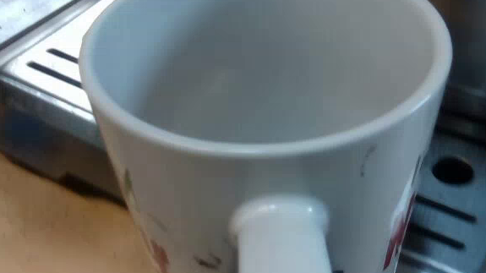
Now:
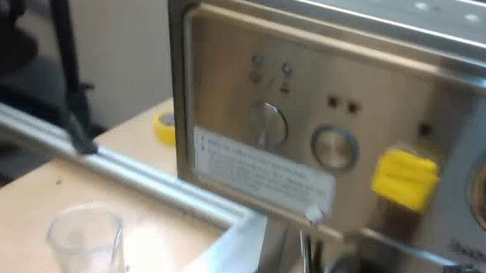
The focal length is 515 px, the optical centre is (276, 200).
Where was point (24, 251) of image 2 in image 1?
out of view
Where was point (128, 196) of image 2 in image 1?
out of view
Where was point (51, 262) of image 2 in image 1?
out of view
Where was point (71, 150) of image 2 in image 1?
out of view
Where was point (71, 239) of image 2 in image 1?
out of view
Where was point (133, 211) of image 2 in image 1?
out of view
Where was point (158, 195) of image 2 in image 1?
out of view
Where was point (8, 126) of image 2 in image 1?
out of view
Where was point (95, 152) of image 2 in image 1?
out of view
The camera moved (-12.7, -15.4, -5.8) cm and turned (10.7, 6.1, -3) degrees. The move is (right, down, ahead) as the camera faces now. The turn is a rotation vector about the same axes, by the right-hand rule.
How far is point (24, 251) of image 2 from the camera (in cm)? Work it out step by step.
In image 1: out of view, so can't triangulate
Estimated depth ≈ 52.4 cm
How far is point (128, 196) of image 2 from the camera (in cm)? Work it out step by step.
In image 1: out of view, so can't triangulate
Estimated depth ≈ 60.9 cm
